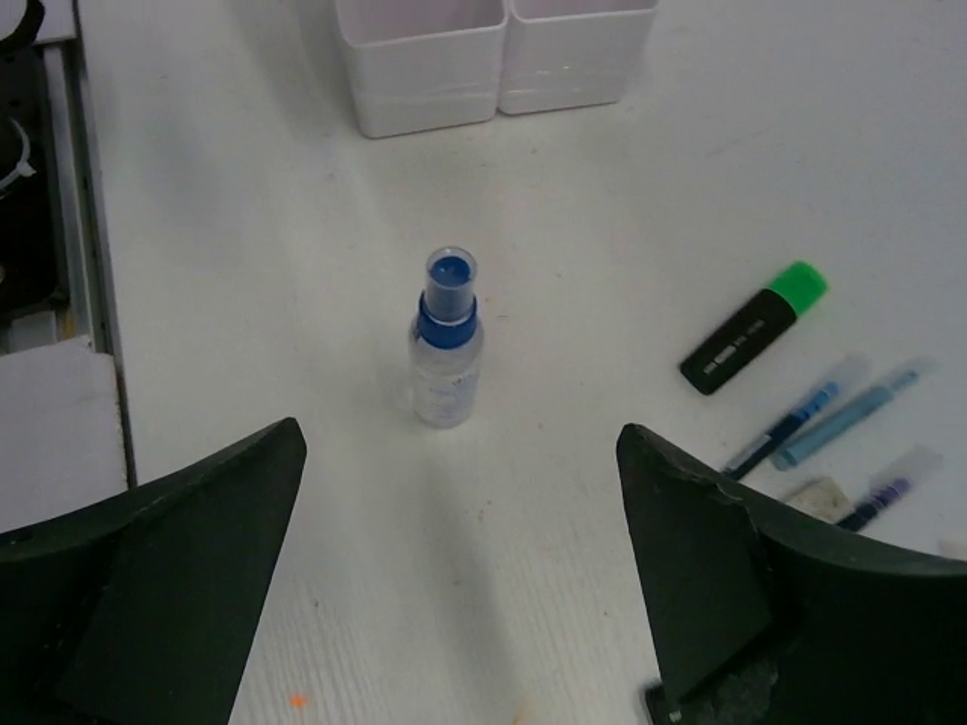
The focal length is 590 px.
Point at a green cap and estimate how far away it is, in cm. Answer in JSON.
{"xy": [801, 286], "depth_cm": 34.3}
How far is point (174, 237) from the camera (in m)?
0.346
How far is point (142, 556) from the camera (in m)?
0.079
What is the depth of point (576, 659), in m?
0.272
